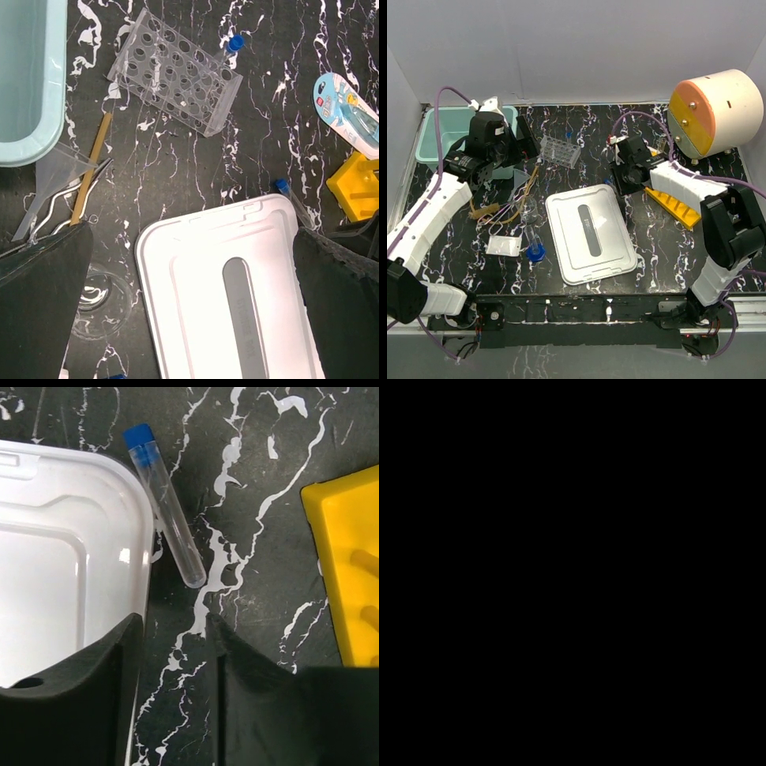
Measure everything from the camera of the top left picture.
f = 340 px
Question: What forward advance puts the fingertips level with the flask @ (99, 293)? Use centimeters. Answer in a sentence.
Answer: Ignoring sideways offset, the flask @ (99, 293) is ahead of the fingertips along the approach axis by 6.3 cm.

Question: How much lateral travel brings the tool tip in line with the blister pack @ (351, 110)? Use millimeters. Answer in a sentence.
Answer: The TCP must translate sideways to align with the blister pack @ (351, 110), by 227 mm to the right.

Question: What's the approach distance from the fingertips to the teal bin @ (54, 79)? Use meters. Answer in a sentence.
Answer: Only counting the approach direction, the teal bin @ (54, 79) is forward of the fingertip plane by 0.101 m.

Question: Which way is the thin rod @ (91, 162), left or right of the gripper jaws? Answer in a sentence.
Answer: In the photo, the thin rod @ (91, 162) is found to the left of the gripper.

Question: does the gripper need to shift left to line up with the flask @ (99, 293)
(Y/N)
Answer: Y

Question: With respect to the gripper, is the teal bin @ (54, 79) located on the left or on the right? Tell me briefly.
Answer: Measured against the claw, the teal bin @ (54, 79) lies left.

